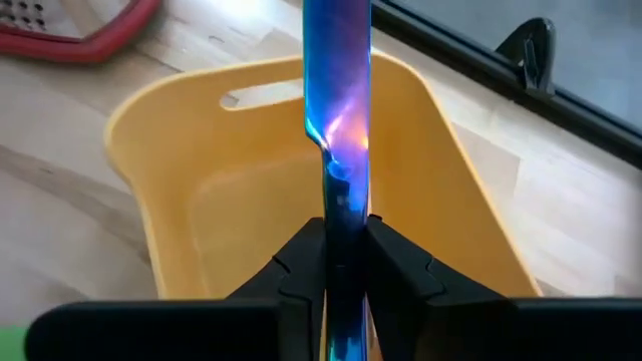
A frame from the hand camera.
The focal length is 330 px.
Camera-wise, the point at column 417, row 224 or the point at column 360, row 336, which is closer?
point at column 360, row 336
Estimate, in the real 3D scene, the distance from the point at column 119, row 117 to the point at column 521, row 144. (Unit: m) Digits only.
0.281
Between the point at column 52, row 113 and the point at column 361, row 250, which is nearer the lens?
point at column 361, row 250
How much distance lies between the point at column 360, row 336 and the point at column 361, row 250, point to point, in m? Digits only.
0.027
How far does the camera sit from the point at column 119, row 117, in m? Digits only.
0.123
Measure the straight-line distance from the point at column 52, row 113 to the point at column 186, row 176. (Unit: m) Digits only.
0.102
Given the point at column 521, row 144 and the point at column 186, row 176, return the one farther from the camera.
point at column 521, row 144
